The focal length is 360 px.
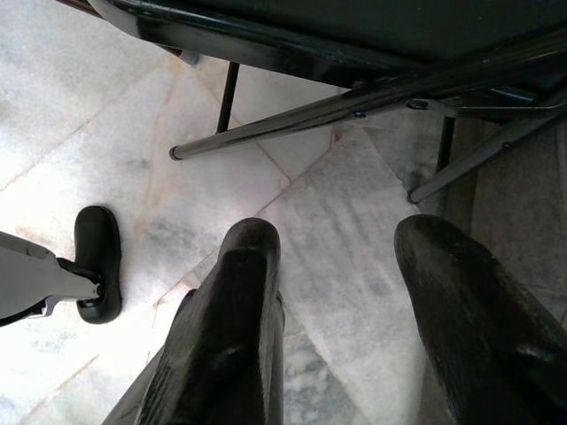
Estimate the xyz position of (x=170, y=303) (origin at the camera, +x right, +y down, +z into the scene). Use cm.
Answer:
(-20.1, 16.7, 63.3)

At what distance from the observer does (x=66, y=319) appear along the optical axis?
0.620 m

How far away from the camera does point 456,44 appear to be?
234mm

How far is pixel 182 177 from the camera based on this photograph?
0.637 m

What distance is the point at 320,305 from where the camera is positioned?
65.7cm

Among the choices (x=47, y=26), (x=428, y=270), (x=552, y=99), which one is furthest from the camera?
(x=47, y=26)

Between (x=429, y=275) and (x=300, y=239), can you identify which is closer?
(x=429, y=275)

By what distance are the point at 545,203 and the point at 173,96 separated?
1.864 feet

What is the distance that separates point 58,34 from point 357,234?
63.3 cm

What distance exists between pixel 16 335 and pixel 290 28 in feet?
2.268

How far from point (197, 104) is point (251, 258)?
615 mm

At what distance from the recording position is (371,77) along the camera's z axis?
0.831ft

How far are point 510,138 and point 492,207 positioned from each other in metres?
0.136

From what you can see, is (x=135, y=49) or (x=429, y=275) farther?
(x=135, y=49)

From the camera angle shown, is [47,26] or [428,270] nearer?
[428,270]

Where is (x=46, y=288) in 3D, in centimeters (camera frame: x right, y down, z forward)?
(-29.1, 9.7, 43.6)

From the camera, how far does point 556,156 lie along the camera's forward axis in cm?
31.6

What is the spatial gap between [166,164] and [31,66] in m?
0.280

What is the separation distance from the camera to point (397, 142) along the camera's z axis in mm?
674

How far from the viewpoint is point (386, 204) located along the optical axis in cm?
66.9

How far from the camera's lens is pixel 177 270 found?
24.99 inches

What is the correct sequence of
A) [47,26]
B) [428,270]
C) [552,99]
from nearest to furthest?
[428,270]
[552,99]
[47,26]

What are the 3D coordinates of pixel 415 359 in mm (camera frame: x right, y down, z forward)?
(247, 282, 667)
